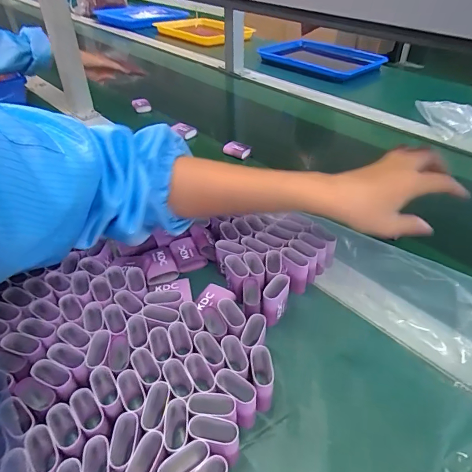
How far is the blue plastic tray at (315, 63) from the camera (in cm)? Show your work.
Edge pixels: (260, 48), (373, 71)
Real span ~ 35.1 cm
Span in pixels = sqrt((373 - 260)**2 + (71 - 48)**2) = 115 px
Focal length ~ 370 px
Depth = focal length * real span / span in pixels = 370 * 35.1 / 115 = 112.9 cm
